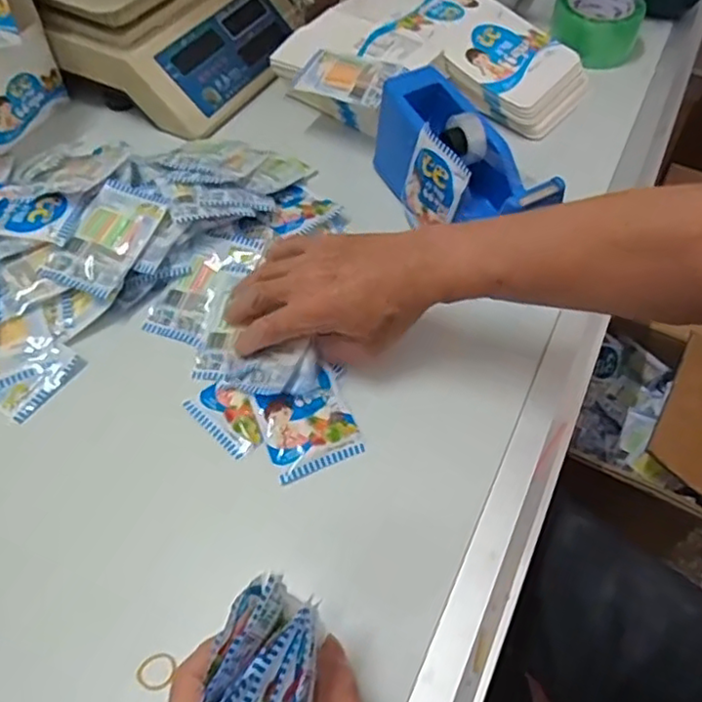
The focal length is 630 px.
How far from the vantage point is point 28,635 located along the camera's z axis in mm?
475

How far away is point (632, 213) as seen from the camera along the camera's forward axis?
1.097 feet

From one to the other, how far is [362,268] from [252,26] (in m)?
0.437

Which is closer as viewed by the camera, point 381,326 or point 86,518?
point 381,326

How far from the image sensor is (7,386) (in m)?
0.498

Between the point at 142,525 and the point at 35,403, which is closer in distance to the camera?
the point at 35,403

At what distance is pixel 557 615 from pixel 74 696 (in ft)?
1.192

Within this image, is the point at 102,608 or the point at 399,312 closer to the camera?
the point at 399,312

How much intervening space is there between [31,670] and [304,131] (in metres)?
0.538

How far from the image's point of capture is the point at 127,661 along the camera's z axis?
48.9 centimetres

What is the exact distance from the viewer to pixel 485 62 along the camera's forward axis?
663mm

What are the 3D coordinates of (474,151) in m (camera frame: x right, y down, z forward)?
(0.107, -0.170, 0.532)

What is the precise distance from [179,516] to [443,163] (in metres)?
0.368

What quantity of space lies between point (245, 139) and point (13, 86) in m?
0.222

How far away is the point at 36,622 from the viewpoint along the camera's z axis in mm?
482

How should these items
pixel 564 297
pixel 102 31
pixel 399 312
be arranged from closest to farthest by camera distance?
pixel 564 297
pixel 399 312
pixel 102 31

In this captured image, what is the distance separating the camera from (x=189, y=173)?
573mm

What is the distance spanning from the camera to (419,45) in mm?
651

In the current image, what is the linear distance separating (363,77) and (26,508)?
477 mm

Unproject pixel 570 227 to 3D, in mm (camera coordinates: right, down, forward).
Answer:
(128, -72, 356)

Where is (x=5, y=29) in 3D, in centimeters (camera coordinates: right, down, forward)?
(-29.4, -27.8, 58.0)

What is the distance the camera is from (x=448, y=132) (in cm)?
53.9

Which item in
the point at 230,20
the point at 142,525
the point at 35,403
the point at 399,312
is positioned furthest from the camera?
the point at 230,20
